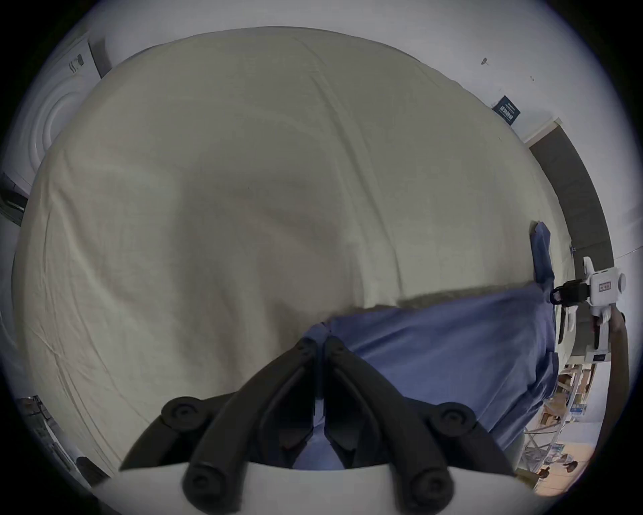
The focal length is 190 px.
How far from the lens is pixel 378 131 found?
0.166m

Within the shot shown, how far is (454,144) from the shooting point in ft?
0.665

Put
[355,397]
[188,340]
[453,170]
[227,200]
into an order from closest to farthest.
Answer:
[355,397]
[188,340]
[227,200]
[453,170]

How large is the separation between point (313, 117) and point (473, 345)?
265 mm

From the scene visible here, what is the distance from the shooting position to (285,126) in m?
0.143

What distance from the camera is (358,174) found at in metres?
0.145

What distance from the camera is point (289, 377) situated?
0.067 metres

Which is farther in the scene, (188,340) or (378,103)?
(378,103)

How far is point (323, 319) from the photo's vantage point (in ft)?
0.384

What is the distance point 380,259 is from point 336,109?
0.538ft

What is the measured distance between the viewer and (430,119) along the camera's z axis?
0.206m

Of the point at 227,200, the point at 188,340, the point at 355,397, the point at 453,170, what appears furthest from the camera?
the point at 453,170

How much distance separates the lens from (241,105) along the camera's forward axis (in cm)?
14.1

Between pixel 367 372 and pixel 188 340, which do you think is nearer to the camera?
pixel 367 372

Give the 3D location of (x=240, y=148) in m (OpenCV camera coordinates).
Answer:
(-0.066, -0.089, 0.130)

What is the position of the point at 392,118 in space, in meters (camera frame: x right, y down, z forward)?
(0.085, -0.168, 0.179)

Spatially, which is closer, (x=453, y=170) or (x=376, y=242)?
(x=376, y=242)

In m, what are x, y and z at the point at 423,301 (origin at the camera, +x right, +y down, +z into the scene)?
(0.079, 0.034, 0.133)

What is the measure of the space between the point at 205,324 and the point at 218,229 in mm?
62

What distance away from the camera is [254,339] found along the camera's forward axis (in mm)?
106

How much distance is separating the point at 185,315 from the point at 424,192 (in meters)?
0.219

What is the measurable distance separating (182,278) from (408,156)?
226mm

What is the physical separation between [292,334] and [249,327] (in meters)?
0.027
